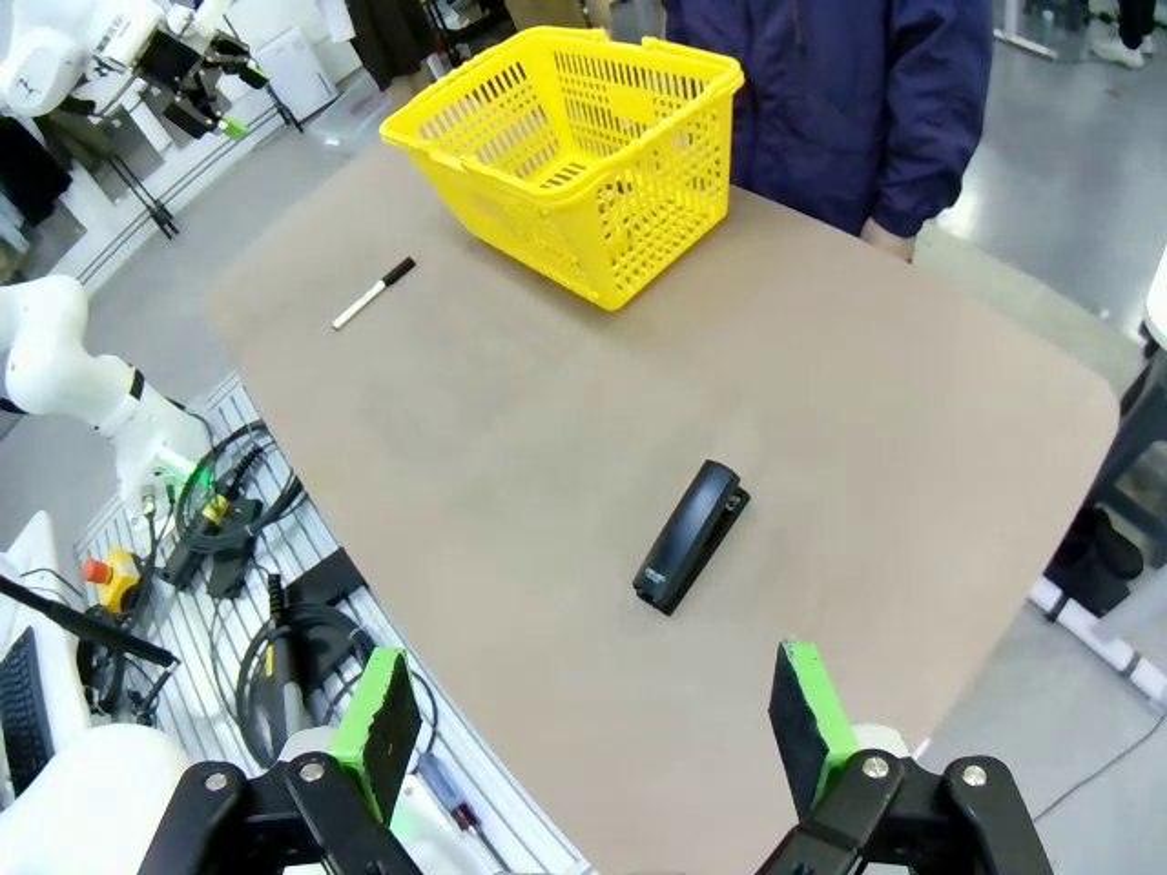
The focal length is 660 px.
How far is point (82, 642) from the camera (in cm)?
83.7
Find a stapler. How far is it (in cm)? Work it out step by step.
Location: (691, 533)
Endpoints: (645, 602), (733, 470)
Apparent size = sqrt((733 - 645)^2 + (602 - 470)^2) = 159 px
True size: about 11.9 cm
Distance from the camera = focal length * true size / apparent size = 660 * 11.9 / 159 = 49.4 cm
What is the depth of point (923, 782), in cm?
8.9
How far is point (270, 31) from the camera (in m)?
3.40
